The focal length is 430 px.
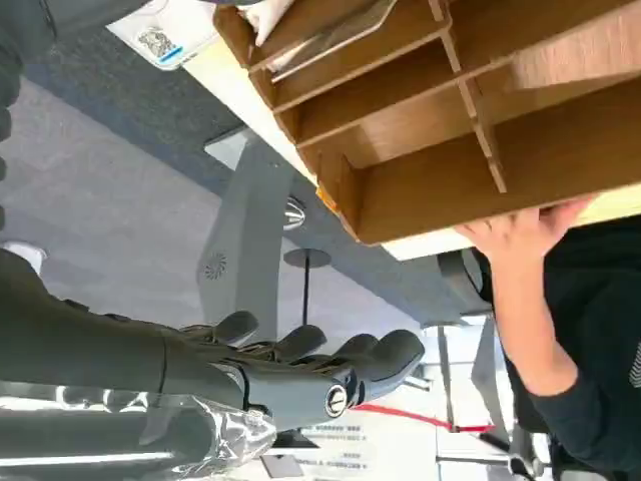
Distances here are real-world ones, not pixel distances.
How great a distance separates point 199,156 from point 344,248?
111.5 cm

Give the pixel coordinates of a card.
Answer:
[334, 41]

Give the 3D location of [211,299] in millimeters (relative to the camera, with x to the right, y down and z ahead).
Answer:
(-340, 183, 1331)

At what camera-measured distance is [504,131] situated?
0.277m

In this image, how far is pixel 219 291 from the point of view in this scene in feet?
4.357

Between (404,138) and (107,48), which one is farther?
(107,48)

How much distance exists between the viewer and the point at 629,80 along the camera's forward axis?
25.0cm

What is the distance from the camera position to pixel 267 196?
1.523 meters

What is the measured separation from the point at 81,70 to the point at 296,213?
1124 mm

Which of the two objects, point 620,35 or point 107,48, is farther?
point 107,48

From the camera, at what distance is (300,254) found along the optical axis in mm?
2622

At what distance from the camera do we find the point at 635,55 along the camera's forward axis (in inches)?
8.54

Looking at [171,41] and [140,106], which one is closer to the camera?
[171,41]

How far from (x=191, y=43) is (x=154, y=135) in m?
1.455

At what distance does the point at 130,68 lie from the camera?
1304 millimetres

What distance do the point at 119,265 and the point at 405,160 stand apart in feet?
9.381

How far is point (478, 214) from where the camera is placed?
26.3cm

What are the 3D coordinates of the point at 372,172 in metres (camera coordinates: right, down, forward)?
(0.037, -0.049, 0.320)
